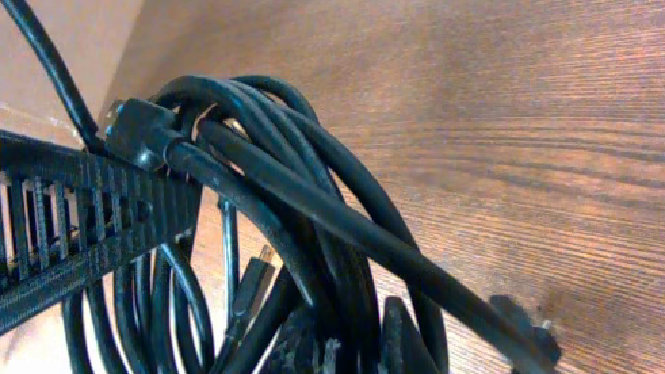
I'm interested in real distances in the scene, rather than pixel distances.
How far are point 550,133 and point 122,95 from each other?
0.69 m

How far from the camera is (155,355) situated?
155mm

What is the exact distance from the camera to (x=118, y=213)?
13.9 centimetres

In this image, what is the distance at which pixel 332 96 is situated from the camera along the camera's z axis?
345mm

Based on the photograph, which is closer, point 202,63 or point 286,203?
point 286,203

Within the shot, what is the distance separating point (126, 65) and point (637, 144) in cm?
78.4

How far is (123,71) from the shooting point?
772mm

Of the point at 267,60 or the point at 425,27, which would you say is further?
the point at 267,60

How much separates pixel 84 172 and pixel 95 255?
0.03m

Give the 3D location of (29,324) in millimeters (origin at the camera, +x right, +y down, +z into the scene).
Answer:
(-479, 217, 722)

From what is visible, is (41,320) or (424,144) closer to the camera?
(424,144)

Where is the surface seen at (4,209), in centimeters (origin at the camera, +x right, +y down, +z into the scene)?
(-8.8, 0.6, 12.2)

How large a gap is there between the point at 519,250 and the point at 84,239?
18.1 cm

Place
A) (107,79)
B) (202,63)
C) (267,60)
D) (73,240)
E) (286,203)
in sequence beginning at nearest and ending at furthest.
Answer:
(286,203), (73,240), (267,60), (202,63), (107,79)

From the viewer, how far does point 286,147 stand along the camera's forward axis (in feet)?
0.34

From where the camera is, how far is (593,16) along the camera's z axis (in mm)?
214

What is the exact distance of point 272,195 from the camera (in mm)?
101

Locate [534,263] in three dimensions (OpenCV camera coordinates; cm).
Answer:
(9.5, 3.6, 20.4)

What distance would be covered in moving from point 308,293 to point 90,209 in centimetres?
7.7

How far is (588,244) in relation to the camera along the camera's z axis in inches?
7.45

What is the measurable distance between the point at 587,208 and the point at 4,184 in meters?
0.22

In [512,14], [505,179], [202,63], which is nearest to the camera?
[505,179]

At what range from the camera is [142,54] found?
718 millimetres
